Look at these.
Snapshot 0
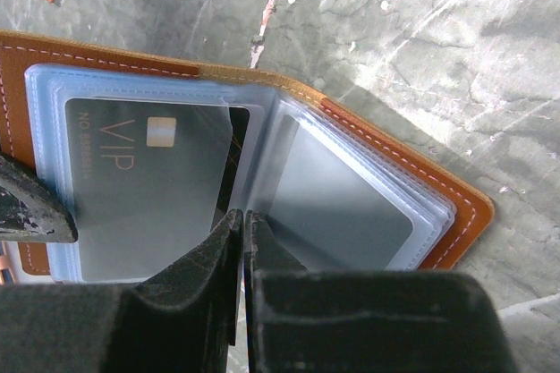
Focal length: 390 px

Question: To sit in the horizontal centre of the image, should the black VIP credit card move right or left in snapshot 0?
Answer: right

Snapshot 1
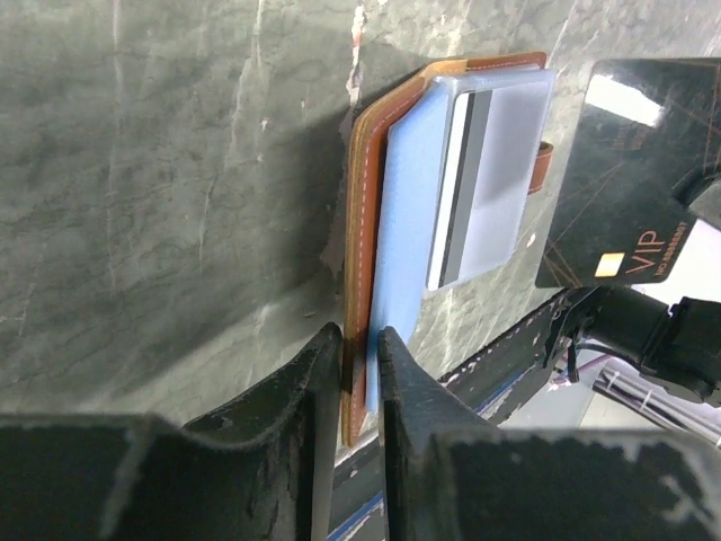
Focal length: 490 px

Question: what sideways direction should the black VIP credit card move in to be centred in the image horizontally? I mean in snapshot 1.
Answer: left

